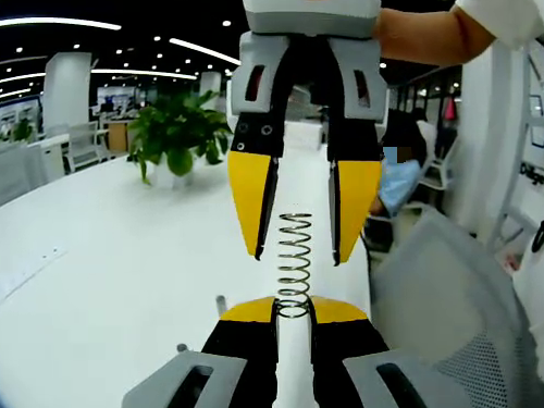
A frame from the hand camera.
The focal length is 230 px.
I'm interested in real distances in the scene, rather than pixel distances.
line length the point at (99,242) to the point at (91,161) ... 271 cm
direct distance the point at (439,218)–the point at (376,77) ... 28 cm
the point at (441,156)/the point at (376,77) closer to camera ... the point at (376,77)
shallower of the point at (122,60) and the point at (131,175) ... the point at (131,175)
